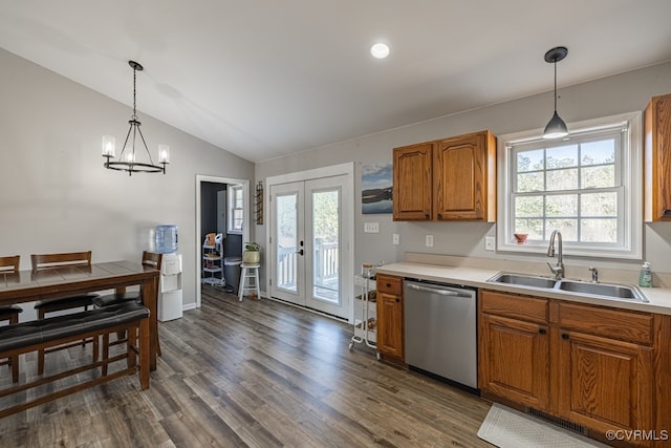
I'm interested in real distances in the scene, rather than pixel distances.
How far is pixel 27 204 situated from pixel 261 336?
3064 mm

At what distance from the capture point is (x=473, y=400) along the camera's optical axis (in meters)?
2.29

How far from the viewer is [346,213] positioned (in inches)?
157

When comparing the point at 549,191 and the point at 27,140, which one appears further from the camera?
the point at 27,140

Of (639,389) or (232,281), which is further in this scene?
(232,281)

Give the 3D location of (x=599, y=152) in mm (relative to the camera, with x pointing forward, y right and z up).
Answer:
(2383, 2127, 575)

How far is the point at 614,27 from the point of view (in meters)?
1.86

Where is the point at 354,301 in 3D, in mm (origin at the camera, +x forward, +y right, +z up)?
(3848, 253, -1011)

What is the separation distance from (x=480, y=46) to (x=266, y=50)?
1.70m

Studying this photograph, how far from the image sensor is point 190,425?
2.02 meters

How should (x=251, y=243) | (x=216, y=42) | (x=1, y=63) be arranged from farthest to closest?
1. (x=251, y=243)
2. (x=1, y=63)
3. (x=216, y=42)

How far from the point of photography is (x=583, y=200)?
2.46 meters

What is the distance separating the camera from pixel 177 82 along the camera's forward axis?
328 centimetres

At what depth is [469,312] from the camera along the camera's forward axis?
2.32m

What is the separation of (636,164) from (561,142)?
53 centimetres

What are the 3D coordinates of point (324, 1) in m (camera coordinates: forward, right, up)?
(1.98, -0.07, 1.49)

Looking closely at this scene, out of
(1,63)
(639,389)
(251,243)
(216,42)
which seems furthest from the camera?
(251,243)

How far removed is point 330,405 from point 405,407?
56cm

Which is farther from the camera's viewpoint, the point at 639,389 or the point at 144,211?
the point at 144,211

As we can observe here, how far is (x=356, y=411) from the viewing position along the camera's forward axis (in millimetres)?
2160

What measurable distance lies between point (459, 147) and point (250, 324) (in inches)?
129

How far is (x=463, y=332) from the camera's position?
236 cm

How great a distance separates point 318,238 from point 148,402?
2.69m
